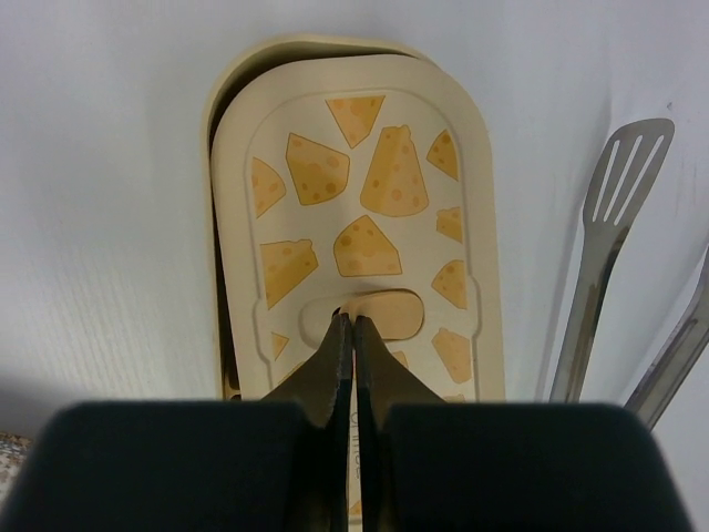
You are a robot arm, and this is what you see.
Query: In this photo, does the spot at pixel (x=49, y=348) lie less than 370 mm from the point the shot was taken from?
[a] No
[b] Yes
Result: b
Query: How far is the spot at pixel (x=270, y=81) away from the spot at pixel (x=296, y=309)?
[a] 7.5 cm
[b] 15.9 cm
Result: a
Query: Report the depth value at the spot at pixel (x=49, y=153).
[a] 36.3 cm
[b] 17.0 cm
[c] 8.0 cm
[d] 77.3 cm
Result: b
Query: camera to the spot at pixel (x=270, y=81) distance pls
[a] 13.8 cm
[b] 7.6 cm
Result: a
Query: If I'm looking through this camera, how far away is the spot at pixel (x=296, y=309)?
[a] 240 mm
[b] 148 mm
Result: b
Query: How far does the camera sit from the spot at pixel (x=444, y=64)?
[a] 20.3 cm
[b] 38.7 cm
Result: a
